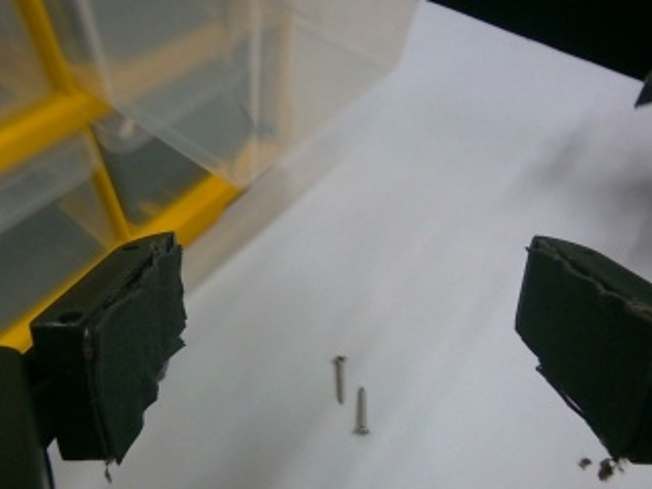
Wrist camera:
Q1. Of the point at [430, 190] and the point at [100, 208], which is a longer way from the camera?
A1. The point at [430, 190]

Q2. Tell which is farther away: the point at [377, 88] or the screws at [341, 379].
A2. The point at [377, 88]

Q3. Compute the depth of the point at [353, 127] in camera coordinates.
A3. 36.9 cm

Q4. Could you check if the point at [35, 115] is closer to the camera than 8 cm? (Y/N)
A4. N

